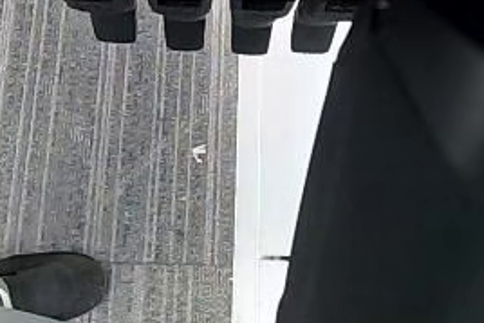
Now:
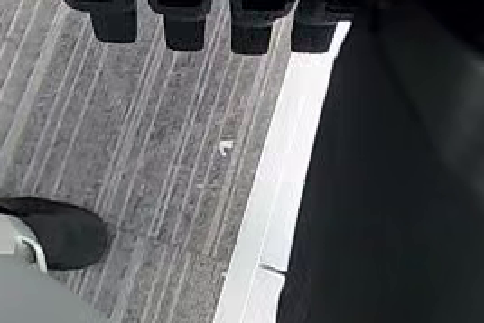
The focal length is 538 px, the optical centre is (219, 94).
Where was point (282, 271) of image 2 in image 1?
[281, 257]
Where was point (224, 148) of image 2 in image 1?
[199, 155]
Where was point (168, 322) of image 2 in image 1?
out of view
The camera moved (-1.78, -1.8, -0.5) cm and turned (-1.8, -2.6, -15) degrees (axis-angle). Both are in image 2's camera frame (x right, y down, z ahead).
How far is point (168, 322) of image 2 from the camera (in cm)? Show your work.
Same point in image 1: out of view, so can't triangulate
Estimated depth ≈ 60.4 cm
